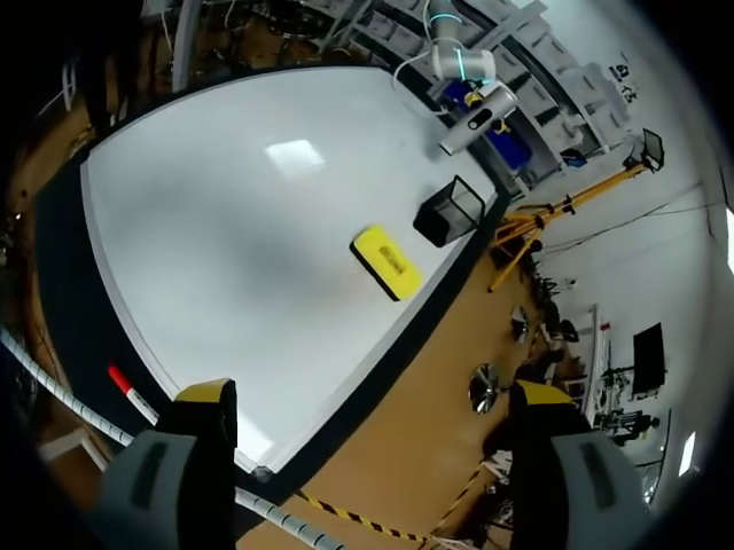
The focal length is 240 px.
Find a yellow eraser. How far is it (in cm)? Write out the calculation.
Location: (379, 252)
Edges: (361, 233), (413, 294)
Apparent size = √((413 - 361)² + (294 - 233)²) = 80 px
Physical size ≈ 11.3 cm
Depth = focal length × physical size / apparent size = 240 × 11.3 / 80 = 33.9 cm
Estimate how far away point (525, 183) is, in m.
1.591
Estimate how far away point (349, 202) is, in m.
0.362
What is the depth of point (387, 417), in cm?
109.7
